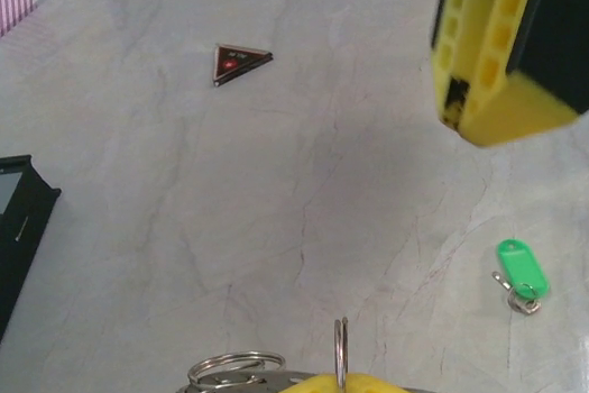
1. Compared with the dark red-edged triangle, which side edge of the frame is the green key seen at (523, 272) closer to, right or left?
right
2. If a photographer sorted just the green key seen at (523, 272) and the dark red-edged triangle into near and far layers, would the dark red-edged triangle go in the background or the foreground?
the background
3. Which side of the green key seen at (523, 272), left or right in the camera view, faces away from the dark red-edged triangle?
right
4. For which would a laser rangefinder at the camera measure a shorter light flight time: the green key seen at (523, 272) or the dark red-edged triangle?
the green key
